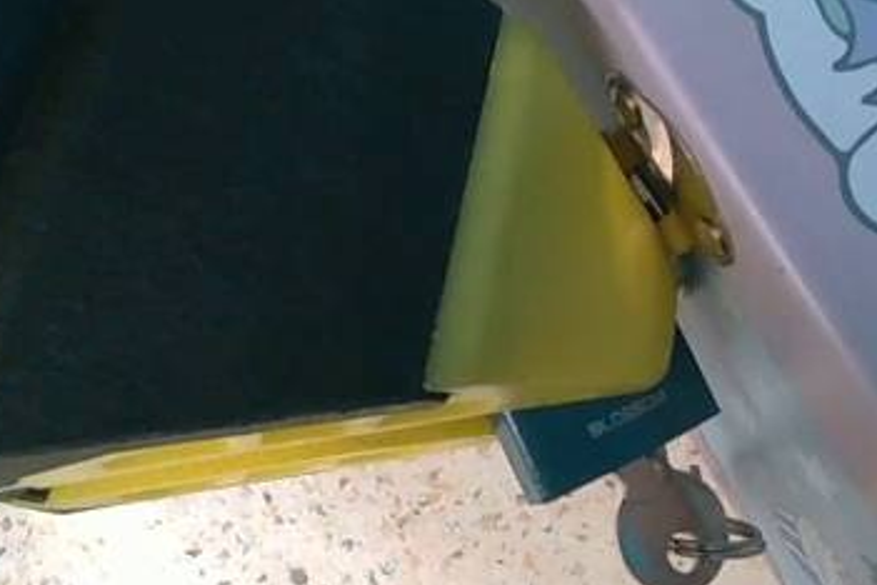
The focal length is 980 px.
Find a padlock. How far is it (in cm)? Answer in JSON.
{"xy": [608, 421], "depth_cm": 10.7}
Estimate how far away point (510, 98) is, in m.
0.086
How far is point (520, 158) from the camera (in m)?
0.085
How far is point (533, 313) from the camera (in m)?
0.085
